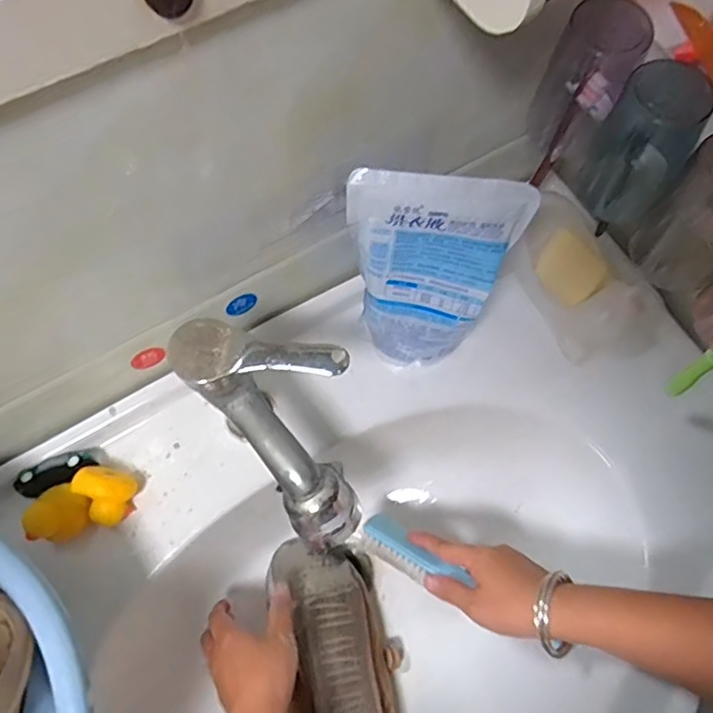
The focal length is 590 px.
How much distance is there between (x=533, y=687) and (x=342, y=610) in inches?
7.36

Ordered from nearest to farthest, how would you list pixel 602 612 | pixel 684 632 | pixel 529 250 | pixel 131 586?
pixel 684 632
pixel 602 612
pixel 131 586
pixel 529 250

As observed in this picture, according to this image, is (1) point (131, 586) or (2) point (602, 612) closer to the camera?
(2) point (602, 612)

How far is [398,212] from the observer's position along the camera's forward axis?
1.337 ft

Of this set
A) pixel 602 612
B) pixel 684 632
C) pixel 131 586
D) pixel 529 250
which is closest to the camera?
pixel 684 632

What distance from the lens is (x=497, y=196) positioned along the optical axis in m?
0.41

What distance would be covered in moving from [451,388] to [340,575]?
223 millimetres

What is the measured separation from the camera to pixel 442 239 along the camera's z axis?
42.7 centimetres

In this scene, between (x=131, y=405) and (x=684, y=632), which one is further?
(x=131, y=405)

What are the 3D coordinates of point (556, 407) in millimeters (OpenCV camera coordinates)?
(193, 49, 553)

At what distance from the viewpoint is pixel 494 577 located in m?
0.47

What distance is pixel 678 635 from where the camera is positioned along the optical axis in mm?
376

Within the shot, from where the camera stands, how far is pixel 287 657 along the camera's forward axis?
18.75 inches

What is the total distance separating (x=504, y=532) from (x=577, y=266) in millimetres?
282

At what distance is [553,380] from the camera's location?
0.56 m

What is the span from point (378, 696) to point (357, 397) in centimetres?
26.9

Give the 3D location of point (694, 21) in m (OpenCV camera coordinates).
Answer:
(0.180, -0.178, 0.306)

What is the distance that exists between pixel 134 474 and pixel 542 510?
387 mm

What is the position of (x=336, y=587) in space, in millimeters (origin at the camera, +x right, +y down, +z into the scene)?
(-19, 232, 583)

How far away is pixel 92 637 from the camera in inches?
19.21

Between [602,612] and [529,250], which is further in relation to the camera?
[529,250]

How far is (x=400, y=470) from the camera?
2.075ft

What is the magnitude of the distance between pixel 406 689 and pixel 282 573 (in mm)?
162
